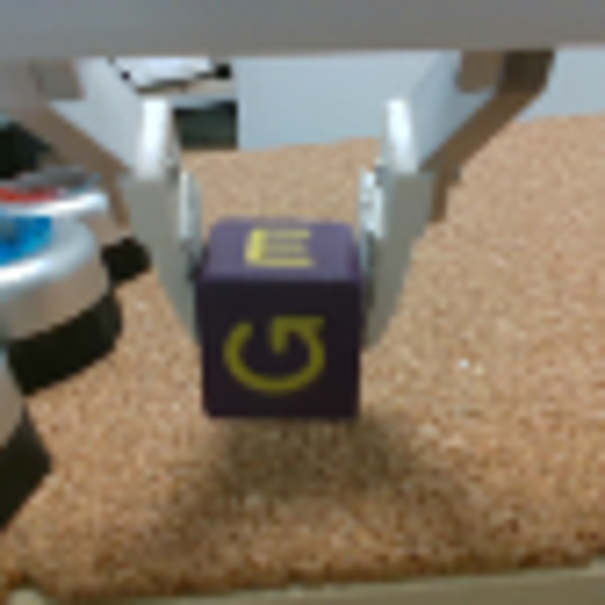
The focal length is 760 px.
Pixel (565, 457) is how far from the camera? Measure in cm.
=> It's roughly 17.8 centimeters from the lens.
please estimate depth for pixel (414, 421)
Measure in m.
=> It's roughly 0.197 meters from the lens.
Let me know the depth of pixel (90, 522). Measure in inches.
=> It's roughly 6.8 inches from the lens.
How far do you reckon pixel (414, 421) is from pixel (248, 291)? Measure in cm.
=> Straight line: 6.0 centimeters.
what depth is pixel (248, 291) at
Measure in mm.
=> It's 169 millimeters away.
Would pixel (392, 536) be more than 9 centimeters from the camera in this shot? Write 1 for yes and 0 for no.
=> 1
